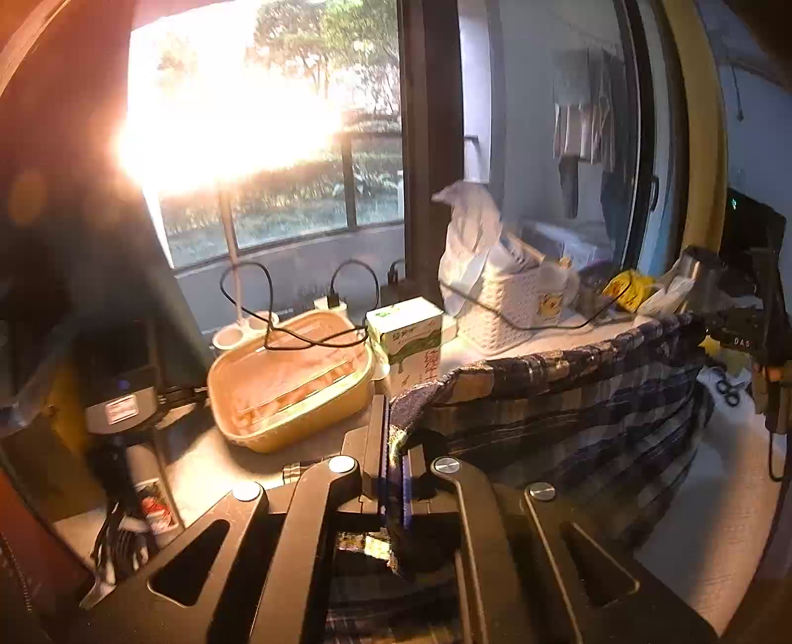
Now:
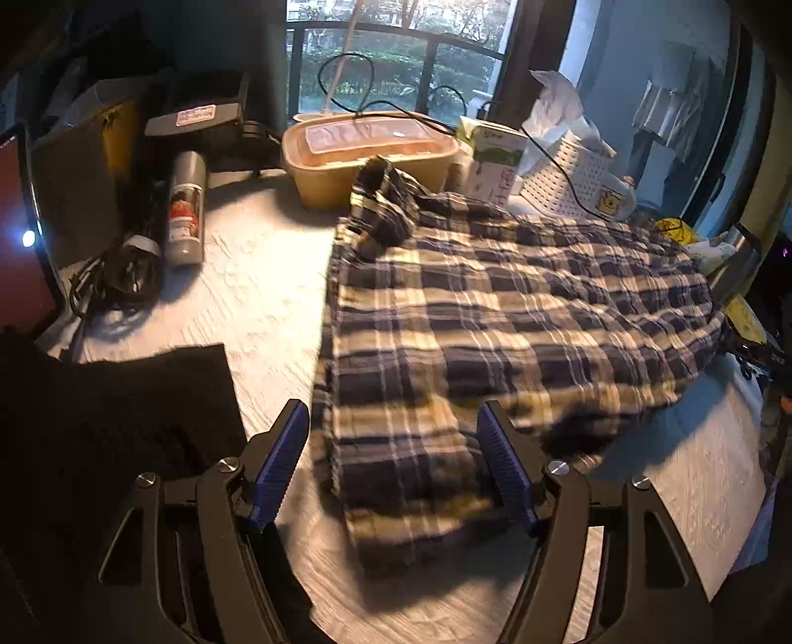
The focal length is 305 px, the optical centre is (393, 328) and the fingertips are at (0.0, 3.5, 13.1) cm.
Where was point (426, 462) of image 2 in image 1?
out of view
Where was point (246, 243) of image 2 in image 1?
[215, 502]
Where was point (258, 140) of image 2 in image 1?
[187, 399]
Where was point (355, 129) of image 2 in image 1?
[270, 363]
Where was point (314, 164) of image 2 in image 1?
[244, 428]
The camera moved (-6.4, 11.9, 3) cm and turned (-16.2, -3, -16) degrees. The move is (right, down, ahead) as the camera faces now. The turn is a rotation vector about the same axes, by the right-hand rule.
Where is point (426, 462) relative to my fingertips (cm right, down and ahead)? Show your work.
Match in image 1: out of view, so can't triangulate
Estimated depth: about 10.7 cm
Right of the camera: about 1.2 cm
Down from the camera: about 5.1 cm
Offset = (right, down, depth) - fingertips = (1.2, 5.1, 10.7) - (0.0, 3.5, 13.1) = (1.2, 1.6, -2.4) cm
Between the fingers? maybe
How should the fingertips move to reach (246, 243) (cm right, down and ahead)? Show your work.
Match in image 1: (215, 502)
Lens distortion: too large to triangulate
Estimated depth: about 22.2 cm
Right of the camera: about -12.0 cm
Down from the camera: about -6.9 cm
Offset = (right, down, depth) - fingertips = (-12.0, -6.9, 22.2) - (0.0, 3.5, 13.1) = (-12.0, -10.4, 9.1) cm
Between the fingers? no
